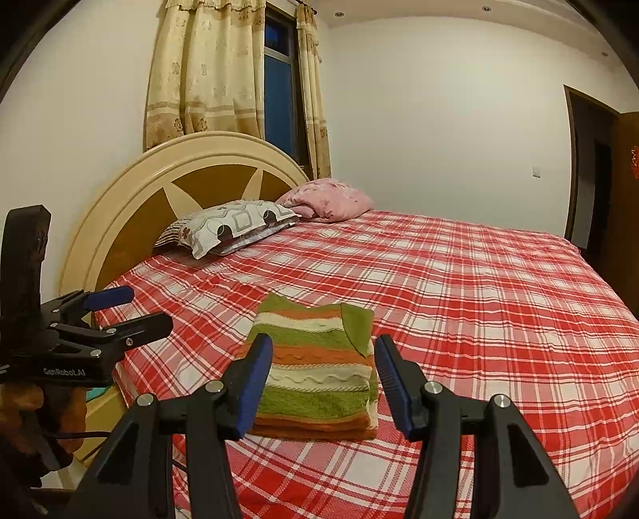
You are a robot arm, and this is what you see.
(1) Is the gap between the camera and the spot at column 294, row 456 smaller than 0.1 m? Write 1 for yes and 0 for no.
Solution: 0
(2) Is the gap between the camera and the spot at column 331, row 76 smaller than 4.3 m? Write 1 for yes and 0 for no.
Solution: 1
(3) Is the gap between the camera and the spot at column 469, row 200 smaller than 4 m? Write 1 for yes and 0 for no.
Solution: 1
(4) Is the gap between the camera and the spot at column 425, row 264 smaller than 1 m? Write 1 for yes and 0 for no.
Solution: 1
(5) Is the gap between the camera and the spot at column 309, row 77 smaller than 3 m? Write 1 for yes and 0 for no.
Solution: 1
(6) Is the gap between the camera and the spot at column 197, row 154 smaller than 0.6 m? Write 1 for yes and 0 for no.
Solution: 0
